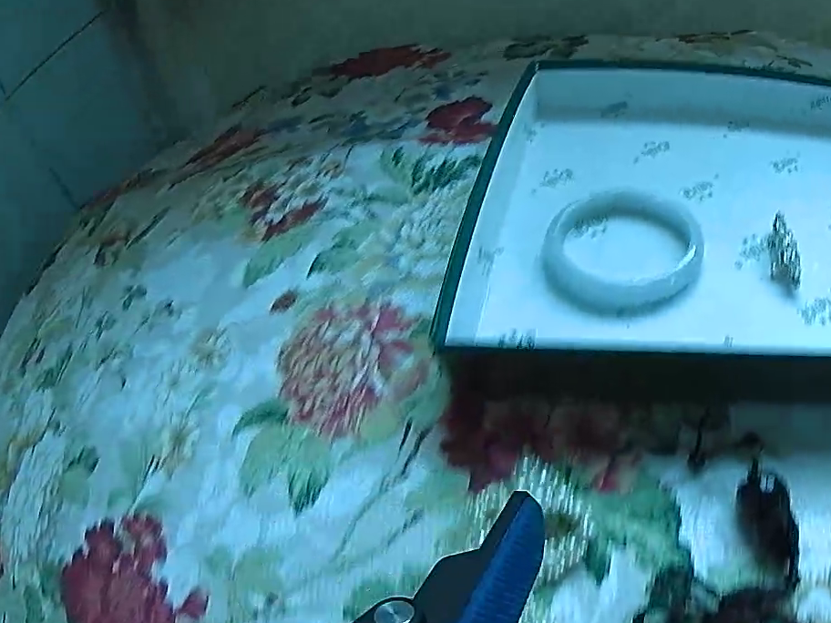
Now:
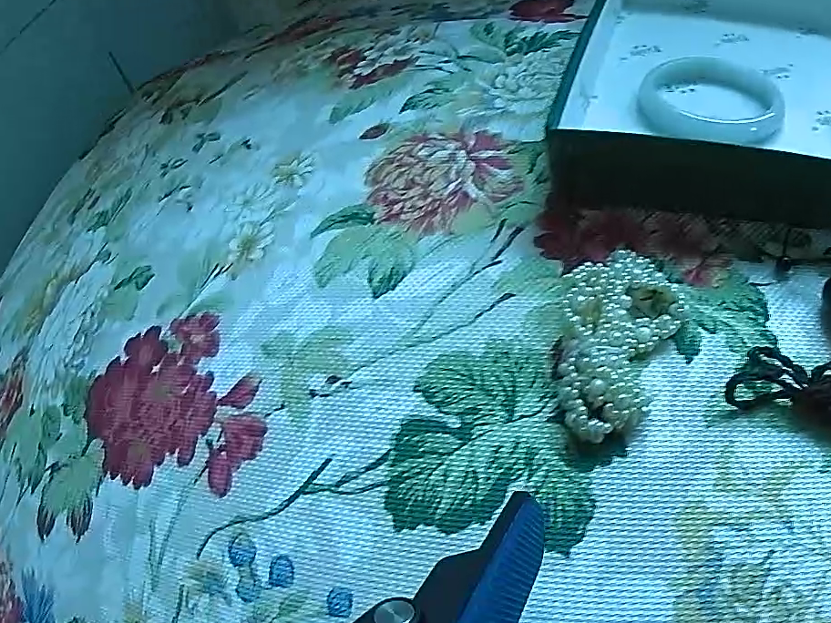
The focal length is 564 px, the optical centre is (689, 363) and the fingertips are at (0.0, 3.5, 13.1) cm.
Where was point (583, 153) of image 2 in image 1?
[473, 362]
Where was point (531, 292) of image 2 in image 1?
[439, 513]
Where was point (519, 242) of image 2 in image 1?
[425, 451]
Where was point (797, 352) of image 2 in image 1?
[711, 563]
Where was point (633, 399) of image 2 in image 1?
out of view
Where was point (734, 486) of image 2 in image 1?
out of view
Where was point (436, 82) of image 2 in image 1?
[342, 234]
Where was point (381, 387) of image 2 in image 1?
[314, 612]
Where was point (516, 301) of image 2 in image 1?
[425, 523]
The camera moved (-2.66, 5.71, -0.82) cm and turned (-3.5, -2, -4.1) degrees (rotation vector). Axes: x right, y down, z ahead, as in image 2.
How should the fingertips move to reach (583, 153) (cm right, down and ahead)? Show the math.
Same point in image 1: (473, 362)
Lens distortion: too large to triangulate
Depth ≈ 18.5 cm
Right of the camera ≈ -3.7 cm
Down from the camera ≈ -7.4 cm
From the fingertips = (right, down, depth) − fingertips = (-3.7, -7.4, 18.5) − (0.0, 3.5, 13.1) = (-3.7, -10.9, 5.4) cm
Between the fingers? no
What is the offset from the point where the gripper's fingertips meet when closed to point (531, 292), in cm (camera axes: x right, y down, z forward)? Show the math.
Same point in image 1: (439, 513)
Lens distortion: too large to triangulate
Depth ≈ 18.5 cm
Right of the camera ≈ -5.4 cm
Down from the camera ≈ -2.4 cm
From the fingertips = (right, down, depth) − fingertips = (-5.4, -2.4, 18.5) − (0.0, 3.5, 13.1) = (-5.4, -5.9, 5.4) cm
Between the fingers? no
